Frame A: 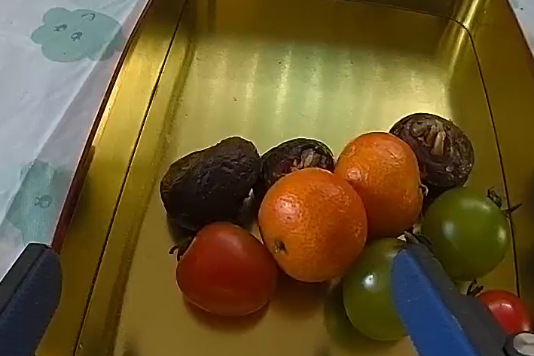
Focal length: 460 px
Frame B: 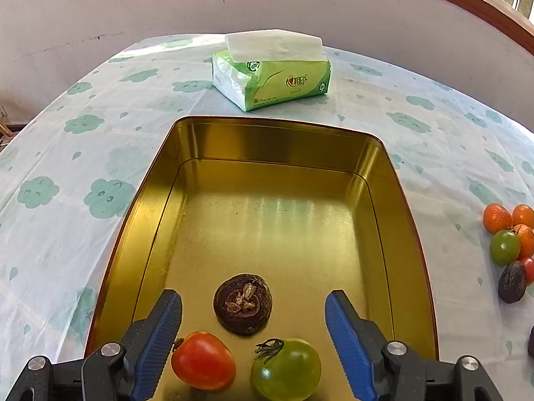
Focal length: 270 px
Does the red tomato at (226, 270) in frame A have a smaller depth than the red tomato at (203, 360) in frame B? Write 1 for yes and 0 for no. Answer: 0
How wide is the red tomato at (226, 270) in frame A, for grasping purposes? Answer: 35 millimetres
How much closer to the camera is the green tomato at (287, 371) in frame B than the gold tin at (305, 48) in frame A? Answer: 128 millimetres
